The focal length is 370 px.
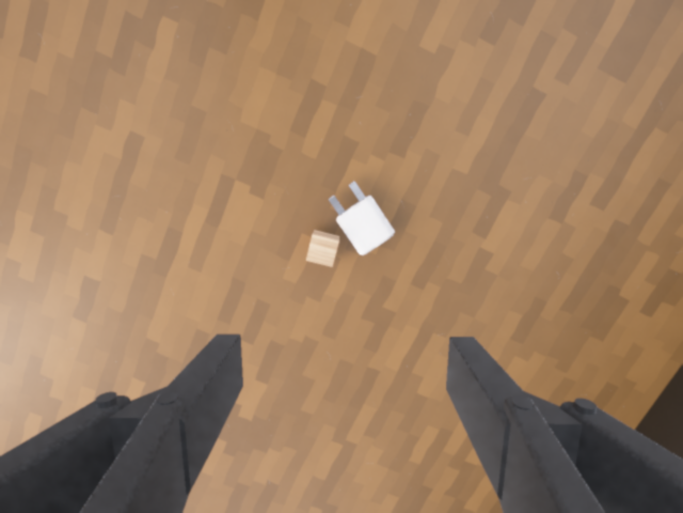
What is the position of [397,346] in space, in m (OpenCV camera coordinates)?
(0.057, 0.091, 0.378)

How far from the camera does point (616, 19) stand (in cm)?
30.9

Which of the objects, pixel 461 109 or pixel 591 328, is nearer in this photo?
pixel 461 109

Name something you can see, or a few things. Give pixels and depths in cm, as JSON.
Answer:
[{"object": "block", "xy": [322, 248], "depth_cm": 33.0}, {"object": "charger", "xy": [363, 221], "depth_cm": 33.2}]

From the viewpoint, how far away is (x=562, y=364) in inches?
15.09

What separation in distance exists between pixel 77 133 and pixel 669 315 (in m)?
0.585

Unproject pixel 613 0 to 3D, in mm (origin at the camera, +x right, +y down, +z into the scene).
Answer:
(223, -209, 306)

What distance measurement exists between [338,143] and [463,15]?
145 mm

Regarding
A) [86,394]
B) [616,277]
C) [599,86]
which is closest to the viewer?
[599,86]

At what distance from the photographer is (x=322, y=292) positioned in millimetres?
365

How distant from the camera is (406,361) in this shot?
1.254 feet

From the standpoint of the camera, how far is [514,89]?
32.2cm

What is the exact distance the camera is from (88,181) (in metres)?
0.340

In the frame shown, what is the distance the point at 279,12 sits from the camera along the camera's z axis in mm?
308

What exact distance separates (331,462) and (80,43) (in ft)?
1.526

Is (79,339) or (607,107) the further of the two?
(79,339)

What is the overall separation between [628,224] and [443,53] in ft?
0.764

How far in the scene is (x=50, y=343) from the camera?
0.377 metres
